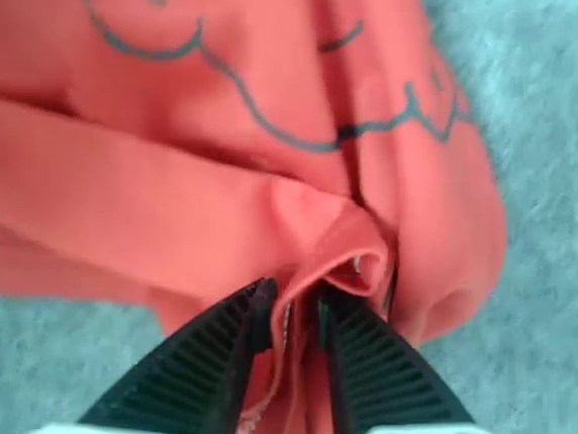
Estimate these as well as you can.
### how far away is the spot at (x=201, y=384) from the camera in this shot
approximately 90 mm

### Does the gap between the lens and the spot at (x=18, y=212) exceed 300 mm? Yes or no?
no

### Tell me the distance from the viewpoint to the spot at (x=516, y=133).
approximately 143 mm

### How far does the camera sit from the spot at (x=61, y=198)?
approximately 138 mm

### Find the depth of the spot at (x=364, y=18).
approximately 118 mm

